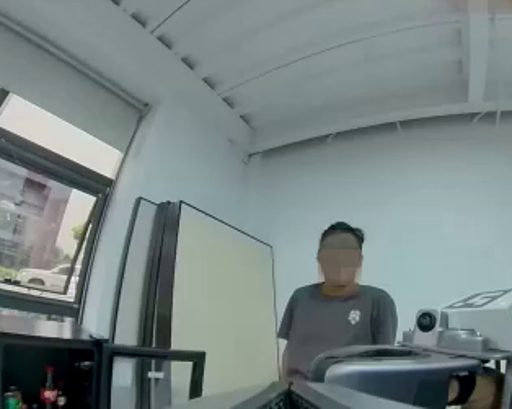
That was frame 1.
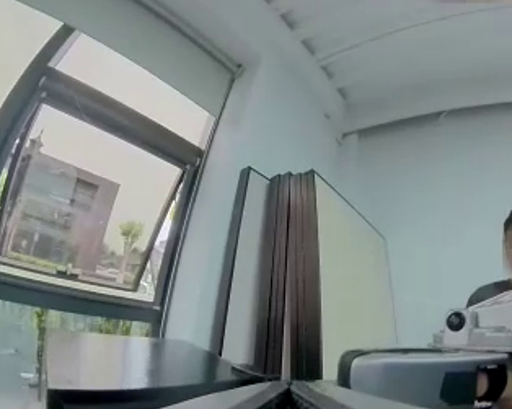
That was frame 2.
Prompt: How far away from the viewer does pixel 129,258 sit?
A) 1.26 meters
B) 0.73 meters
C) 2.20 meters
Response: A

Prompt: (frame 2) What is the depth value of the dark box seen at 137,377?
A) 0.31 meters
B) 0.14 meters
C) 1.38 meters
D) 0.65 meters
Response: A

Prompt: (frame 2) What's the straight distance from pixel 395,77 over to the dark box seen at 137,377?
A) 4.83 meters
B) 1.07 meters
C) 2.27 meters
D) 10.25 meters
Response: C

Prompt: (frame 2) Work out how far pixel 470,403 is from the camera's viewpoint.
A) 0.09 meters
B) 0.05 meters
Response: A

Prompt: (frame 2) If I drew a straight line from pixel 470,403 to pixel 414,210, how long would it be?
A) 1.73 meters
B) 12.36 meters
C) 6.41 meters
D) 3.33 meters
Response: A

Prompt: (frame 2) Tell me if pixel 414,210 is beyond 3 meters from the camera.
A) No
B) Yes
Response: A

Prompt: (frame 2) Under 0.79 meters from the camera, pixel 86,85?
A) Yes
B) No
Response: B

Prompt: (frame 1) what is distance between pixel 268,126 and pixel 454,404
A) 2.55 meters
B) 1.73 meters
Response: A

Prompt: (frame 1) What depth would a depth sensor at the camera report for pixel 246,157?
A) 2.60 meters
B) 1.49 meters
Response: A

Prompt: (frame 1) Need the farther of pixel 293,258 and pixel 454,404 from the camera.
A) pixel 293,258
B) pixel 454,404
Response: A

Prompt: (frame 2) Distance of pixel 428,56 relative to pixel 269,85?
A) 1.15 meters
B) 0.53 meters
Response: A

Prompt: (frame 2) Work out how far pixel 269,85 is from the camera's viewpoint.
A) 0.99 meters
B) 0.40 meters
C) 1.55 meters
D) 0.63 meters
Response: C

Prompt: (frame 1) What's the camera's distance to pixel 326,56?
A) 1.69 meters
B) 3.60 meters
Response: A

